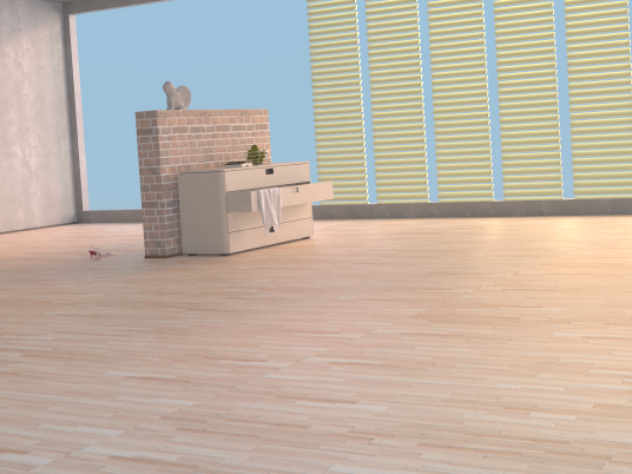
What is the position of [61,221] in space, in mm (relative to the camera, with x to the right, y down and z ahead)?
(-2805, -181, 11666)

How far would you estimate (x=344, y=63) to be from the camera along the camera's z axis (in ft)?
32.5

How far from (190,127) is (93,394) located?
449 cm

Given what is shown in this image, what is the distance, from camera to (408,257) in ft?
21.7

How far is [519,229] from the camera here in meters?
7.97

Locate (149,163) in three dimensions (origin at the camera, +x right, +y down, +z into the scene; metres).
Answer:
(-1.19, -0.53, 7.51)

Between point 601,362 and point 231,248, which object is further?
point 231,248

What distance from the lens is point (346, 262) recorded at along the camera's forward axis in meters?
6.59

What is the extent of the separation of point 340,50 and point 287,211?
2517mm

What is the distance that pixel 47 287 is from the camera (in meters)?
6.31

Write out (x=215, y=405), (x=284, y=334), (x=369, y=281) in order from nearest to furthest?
(x=215, y=405) → (x=284, y=334) → (x=369, y=281)

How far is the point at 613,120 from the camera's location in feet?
28.4

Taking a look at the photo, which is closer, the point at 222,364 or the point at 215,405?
the point at 215,405

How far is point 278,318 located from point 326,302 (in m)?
0.44

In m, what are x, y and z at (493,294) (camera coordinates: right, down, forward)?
(0.84, 0.27, 4.95)

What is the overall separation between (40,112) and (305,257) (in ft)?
18.0

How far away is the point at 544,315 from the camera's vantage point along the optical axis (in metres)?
4.31

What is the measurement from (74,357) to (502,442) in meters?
2.02

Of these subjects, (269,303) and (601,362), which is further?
(269,303)

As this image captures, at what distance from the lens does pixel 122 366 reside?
3.87 meters

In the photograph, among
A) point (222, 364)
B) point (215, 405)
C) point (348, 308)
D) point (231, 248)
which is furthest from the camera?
point (231, 248)

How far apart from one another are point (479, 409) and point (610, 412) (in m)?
0.36

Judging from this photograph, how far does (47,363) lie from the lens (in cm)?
400
